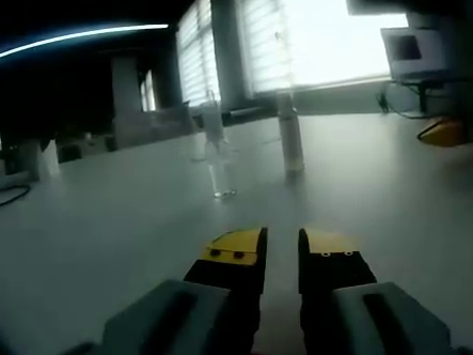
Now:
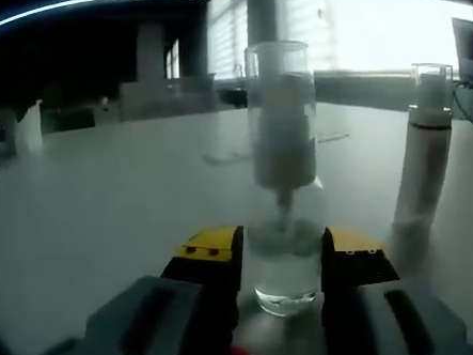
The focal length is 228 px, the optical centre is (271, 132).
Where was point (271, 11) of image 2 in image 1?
[235, 37]
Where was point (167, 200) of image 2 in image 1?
[171, 177]
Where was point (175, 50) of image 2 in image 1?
[148, 82]
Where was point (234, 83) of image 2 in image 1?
[210, 108]
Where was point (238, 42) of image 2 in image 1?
[208, 69]
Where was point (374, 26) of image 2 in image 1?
[323, 42]
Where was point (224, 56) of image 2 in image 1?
[196, 83]
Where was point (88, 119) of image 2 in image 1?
[75, 154]
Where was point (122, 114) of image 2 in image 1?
[112, 145]
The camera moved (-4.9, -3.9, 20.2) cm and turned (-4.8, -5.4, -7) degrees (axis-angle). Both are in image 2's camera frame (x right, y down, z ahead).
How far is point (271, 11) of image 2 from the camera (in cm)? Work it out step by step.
In image 1: (235, 37)
Lens distortion: too large to triangulate
Depth by eye ≈ 214.6 cm
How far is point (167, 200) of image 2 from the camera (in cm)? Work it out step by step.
In image 1: (171, 177)
Lens distortion: too large to triangulate
Depth by eye ≈ 20.1 cm
